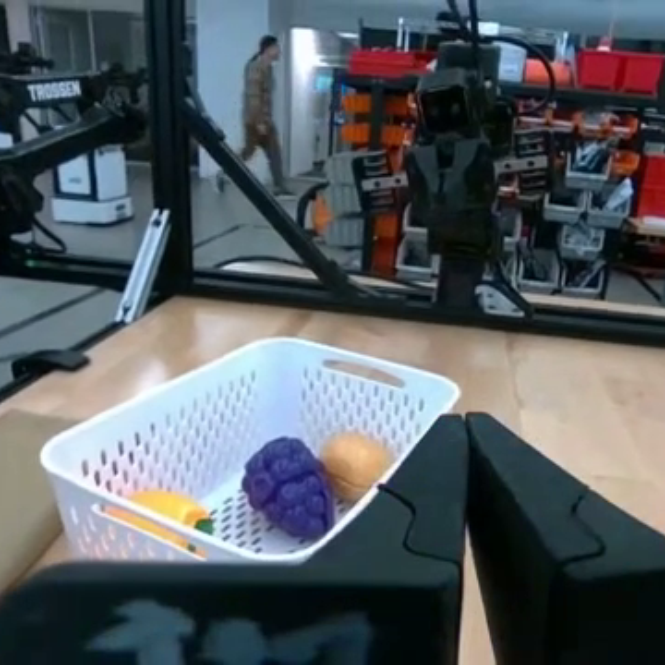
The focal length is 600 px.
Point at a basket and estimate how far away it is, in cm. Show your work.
Pixel: (172, 442)
Edge pixels: (70, 548), (437, 377)
Size in the image = √((437 - 70)² + (548 - 377)²) = 405 px
Actual size ≈ 21.7 cm
Depth = focal length · actual size / size in the image = 600 · 21.7 / 405 = 32.1 cm
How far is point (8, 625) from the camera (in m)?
0.035
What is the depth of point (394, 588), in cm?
3.4
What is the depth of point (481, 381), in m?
0.584
